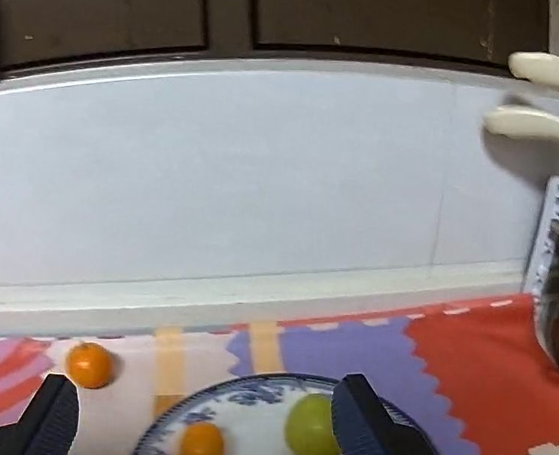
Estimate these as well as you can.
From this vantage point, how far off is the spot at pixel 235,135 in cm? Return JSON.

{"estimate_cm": 37.6}

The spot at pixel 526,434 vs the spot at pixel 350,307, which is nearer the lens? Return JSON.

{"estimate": "spot at pixel 526,434"}

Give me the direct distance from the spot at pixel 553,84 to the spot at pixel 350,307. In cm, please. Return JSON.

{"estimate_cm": 28.1}

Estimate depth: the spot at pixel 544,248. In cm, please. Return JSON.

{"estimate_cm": 43.3}

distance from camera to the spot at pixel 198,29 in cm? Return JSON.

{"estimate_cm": 39.9}

